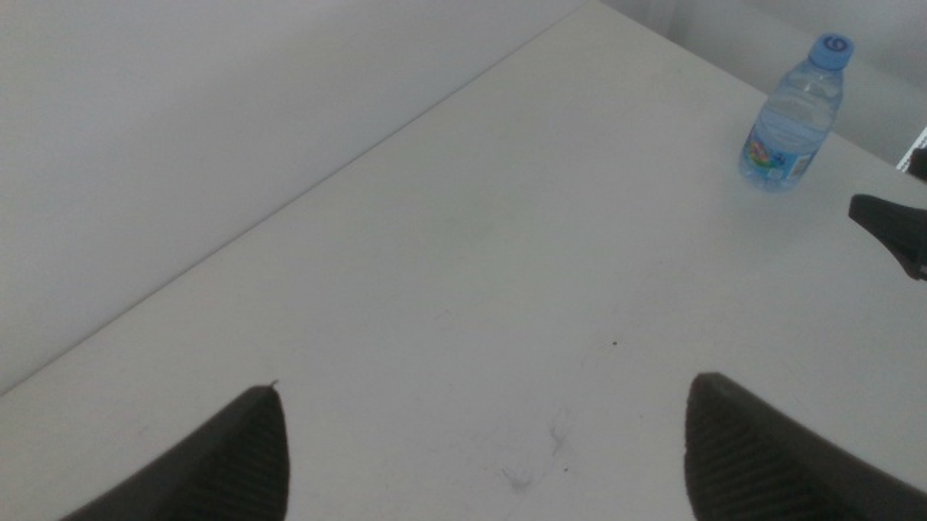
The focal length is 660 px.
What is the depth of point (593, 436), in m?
0.54
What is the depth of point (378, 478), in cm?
53.5
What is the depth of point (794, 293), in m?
0.60
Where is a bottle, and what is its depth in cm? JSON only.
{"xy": [795, 117], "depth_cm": 56.8}
